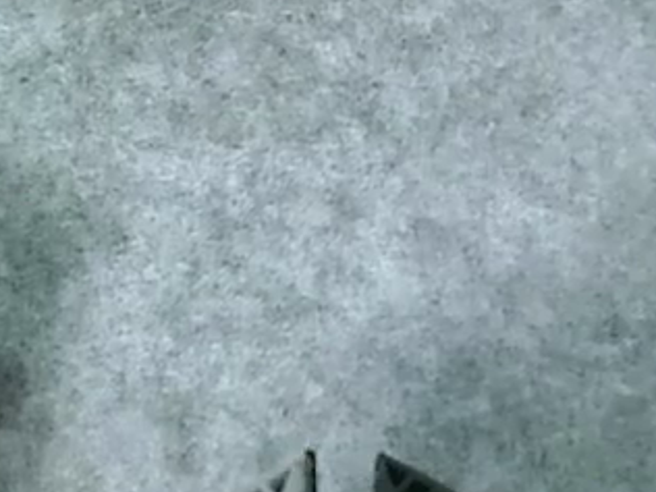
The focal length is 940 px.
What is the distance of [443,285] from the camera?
0.15 meters

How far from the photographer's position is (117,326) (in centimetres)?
16.3

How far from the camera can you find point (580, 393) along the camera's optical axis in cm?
14.7

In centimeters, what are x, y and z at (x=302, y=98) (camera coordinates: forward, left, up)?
(16.5, 0.4, 2.5)

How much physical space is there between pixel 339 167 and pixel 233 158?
1.8 centimetres

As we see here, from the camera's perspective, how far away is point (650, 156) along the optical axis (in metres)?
0.15

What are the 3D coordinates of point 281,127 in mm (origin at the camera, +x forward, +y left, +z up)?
(164, 8, 20)

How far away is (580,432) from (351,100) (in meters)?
0.07

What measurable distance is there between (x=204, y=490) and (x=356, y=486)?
25 mm

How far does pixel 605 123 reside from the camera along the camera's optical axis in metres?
0.15

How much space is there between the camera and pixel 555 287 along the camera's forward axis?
5.93 inches

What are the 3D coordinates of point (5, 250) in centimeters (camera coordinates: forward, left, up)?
(17.0, 5.6, -0.1)

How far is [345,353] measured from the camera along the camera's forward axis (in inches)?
6.11

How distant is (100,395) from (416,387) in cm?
5.4

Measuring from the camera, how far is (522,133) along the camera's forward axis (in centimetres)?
15.6

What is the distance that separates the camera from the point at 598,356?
0.15m

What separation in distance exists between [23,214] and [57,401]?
1.31 inches

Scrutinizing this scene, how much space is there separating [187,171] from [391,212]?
36mm
